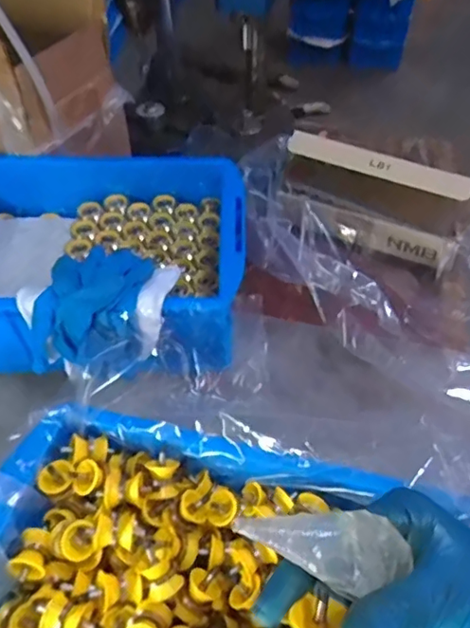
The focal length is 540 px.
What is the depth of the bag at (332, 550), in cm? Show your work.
Edges: (232, 526), (412, 568)
Physical size: about 7.7 cm
Size in the image = sqrt((412 - 232)^2 + (568 - 526)^2) = 185 px
Distance = focal length * physical size / size in the image = 540 * 7.7 / 185 = 22.5 cm
